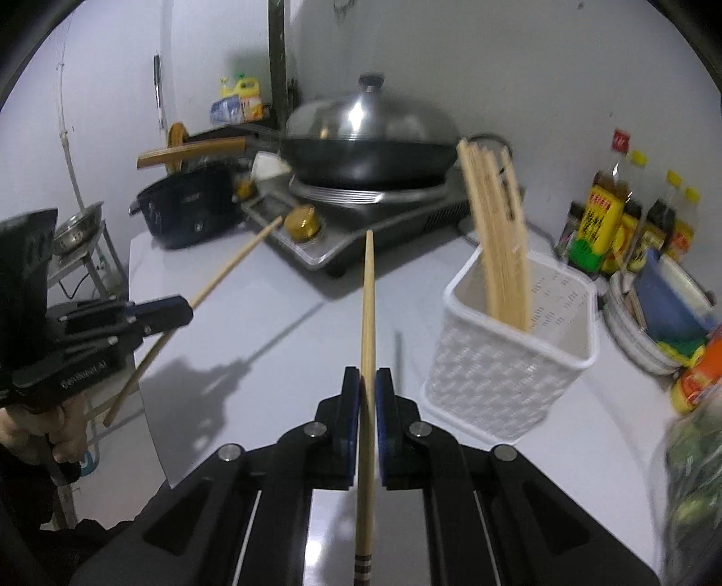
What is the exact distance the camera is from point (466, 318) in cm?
14.1

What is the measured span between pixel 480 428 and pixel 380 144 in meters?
0.32

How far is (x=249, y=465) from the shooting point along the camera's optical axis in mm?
66

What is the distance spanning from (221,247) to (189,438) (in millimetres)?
352

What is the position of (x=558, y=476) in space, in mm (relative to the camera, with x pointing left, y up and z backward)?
(-162, -147, -154)

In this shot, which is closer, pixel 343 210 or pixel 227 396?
pixel 227 396

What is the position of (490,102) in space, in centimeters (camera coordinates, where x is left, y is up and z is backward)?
(-26.7, 42.6, -43.2)

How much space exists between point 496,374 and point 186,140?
982 millimetres

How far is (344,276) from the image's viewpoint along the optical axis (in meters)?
0.37

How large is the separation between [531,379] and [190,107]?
1.25 m

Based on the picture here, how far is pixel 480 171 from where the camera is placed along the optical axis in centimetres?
18.8

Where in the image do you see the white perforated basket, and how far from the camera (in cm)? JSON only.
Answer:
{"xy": [506, 379], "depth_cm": 14.8}

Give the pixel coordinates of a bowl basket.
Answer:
(654, 316)

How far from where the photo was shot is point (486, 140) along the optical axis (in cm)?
49.2

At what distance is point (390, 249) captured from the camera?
412 millimetres

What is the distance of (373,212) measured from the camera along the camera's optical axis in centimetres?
33.1

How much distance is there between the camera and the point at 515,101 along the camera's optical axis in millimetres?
391

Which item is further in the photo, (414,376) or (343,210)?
(343,210)

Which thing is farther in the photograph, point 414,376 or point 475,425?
point 414,376
